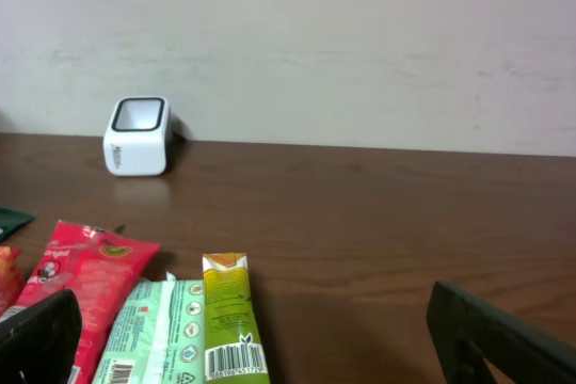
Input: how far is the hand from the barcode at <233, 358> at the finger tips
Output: 12.2 cm
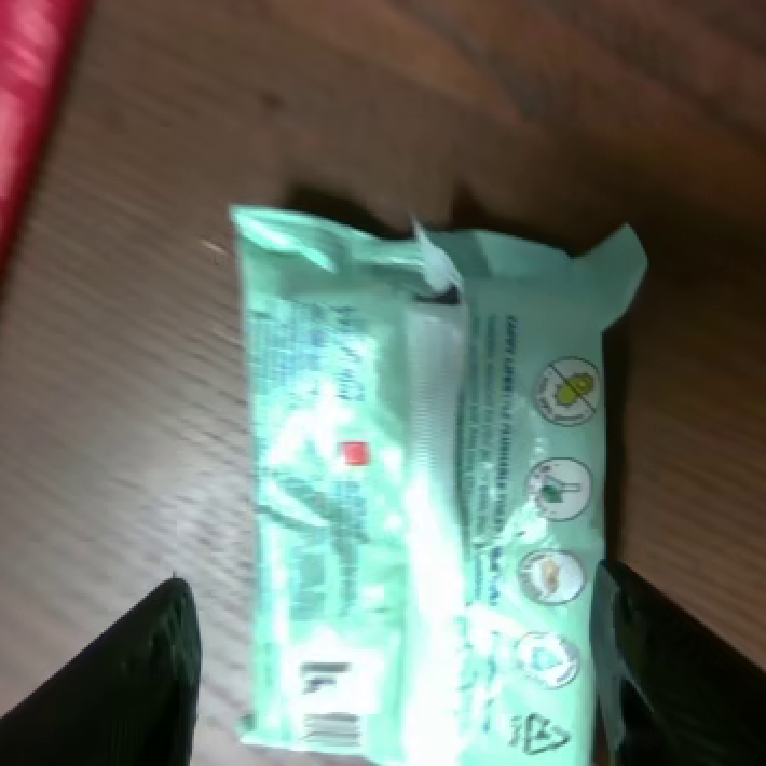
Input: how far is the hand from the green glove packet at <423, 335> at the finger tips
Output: 5.9 cm
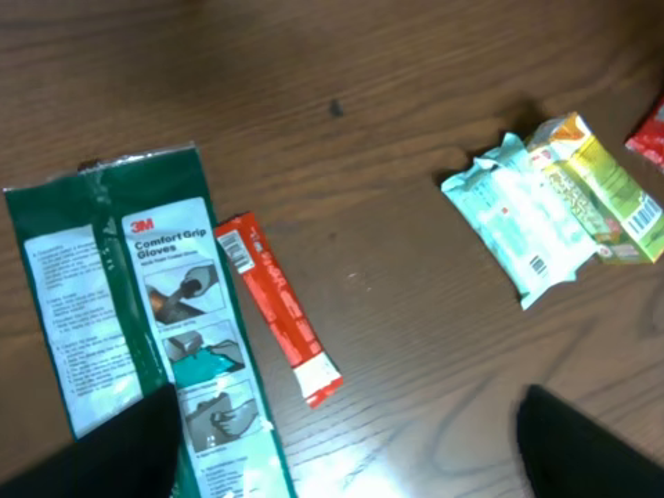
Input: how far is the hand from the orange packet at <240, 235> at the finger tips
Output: 26.7 cm
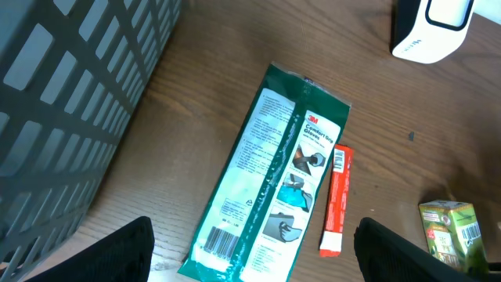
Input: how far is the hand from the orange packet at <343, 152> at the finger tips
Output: 30.9 cm
